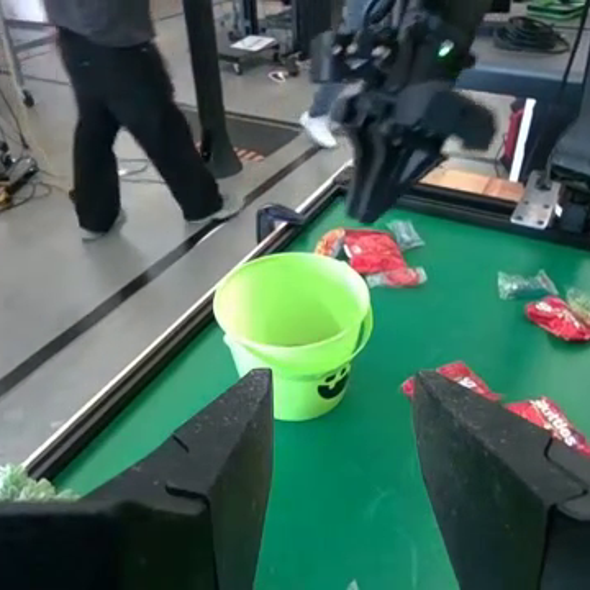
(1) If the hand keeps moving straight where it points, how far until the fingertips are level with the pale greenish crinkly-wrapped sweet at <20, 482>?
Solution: approx. 17.9 cm
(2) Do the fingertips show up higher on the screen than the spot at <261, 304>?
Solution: no
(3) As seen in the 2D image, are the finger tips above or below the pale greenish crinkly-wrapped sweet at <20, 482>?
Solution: above
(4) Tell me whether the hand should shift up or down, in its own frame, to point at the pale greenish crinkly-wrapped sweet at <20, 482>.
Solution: down
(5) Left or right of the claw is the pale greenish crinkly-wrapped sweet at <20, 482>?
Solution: left
